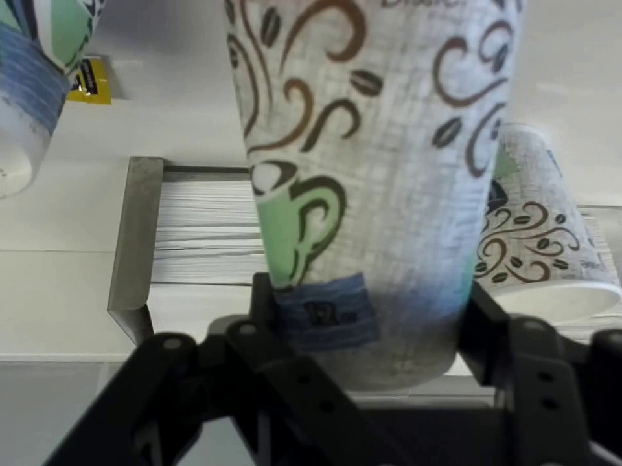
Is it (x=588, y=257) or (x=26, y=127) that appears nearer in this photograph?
(x=26, y=127)

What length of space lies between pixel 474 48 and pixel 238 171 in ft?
0.85

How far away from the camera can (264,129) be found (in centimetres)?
10.9

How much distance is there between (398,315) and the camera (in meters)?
0.13

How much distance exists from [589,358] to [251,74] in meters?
0.10

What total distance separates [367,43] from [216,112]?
0.21 m

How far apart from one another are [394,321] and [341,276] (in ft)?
0.07

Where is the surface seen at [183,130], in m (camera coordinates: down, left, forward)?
(-0.066, 0.081, 0.298)

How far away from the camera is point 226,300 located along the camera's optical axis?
320 millimetres

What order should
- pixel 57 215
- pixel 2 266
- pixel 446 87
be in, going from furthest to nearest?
pixel 2 266, pixel 57 215, pixel 446 87

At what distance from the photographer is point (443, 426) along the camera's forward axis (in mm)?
92

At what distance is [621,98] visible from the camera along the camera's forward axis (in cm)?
29.3

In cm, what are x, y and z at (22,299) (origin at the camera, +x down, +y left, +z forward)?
(6.4, 27.4, 43.2)

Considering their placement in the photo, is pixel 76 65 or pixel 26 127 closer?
pixel 26 127

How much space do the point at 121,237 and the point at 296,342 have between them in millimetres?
197

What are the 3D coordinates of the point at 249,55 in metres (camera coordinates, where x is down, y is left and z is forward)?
(-0.038, 0.013, 0.101)

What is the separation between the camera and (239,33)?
0.329 ft

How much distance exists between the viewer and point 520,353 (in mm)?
108

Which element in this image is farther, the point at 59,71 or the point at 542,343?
the point at 59,71

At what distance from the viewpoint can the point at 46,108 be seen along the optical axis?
138 millimetres

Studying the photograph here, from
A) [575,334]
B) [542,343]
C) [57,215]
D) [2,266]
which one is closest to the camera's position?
[542,343]

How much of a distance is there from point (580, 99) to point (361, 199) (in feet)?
0.81

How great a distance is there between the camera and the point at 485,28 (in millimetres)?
92
